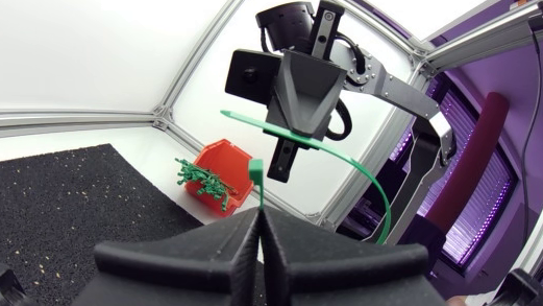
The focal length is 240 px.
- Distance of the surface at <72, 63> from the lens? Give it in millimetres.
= 342
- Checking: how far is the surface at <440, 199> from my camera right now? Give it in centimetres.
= 203.7
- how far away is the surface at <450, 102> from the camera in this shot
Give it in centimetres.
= 229.8
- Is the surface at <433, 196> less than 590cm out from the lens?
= yes
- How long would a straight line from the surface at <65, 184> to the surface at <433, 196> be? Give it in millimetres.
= 3194
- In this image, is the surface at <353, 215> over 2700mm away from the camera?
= no
